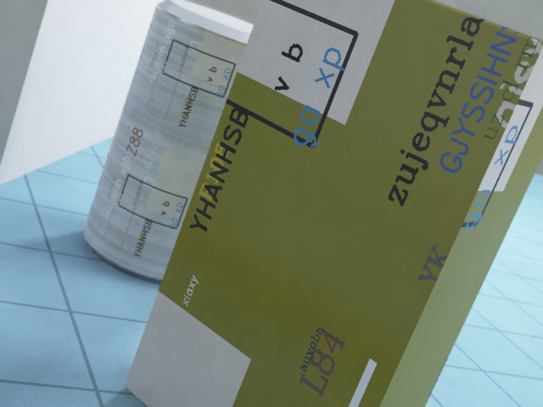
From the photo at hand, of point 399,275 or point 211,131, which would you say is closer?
point 399,275

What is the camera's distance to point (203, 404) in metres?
0.28

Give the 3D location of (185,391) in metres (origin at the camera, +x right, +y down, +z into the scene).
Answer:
(-0.029, 0.062, 0.280)

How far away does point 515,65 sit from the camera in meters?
0.21

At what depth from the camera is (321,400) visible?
249 mm

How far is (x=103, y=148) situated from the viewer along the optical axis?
0.57 meters

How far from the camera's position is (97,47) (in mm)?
500

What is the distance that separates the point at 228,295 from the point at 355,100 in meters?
0.07

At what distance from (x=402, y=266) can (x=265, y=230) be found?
48mm

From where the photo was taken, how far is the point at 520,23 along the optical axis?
3.84 metres

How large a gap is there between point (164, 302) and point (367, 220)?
0.274 ft

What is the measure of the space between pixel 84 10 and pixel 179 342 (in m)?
0.24

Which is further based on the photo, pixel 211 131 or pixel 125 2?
pixel 125 2

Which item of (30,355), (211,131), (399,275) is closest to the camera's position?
(399,275)

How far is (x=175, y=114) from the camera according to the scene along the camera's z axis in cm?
36.5

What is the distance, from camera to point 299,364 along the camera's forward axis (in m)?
0.25

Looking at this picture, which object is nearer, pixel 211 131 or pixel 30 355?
pixel 30 355

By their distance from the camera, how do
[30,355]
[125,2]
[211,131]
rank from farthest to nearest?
[125,2] > [211,131] > [30,355]

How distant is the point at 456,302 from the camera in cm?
24.7

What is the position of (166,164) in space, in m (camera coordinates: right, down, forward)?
(-0.046, -0.017, 0.371)

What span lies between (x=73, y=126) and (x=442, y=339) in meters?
0.33

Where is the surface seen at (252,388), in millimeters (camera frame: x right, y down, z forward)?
(-6, 58, 264)

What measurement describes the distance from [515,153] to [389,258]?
44mm
